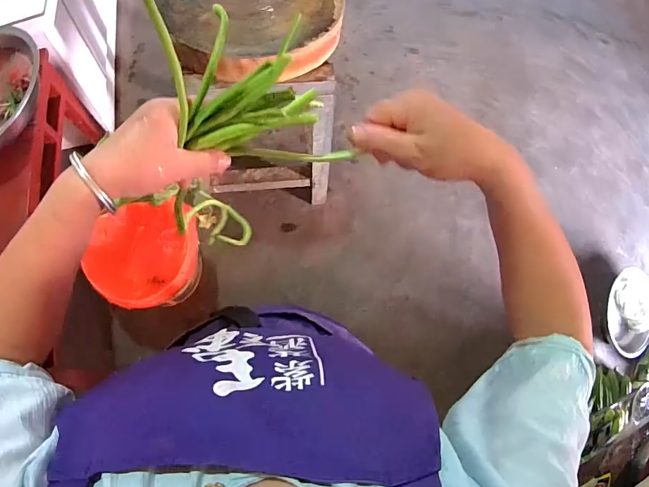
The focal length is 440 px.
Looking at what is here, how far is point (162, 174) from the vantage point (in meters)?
0.31

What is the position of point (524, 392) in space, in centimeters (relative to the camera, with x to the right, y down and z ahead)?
(16.0, 11.5, 29.9)

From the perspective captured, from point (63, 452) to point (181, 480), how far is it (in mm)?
82

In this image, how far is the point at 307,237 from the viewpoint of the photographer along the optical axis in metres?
1.43

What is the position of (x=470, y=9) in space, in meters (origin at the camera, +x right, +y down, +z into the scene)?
(0.787, -1.113, 1.849)

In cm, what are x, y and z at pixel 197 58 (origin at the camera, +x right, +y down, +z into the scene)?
(-23.7, -36.0, 76.2)

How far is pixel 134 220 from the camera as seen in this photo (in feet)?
3.56

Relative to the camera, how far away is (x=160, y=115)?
30.3cm

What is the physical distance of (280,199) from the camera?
147.4 centimetres

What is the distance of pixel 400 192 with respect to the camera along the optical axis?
158.2cm

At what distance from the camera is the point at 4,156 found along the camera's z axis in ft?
2.41

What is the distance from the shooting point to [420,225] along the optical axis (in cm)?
161.0

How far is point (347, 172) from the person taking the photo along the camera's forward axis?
1.46m
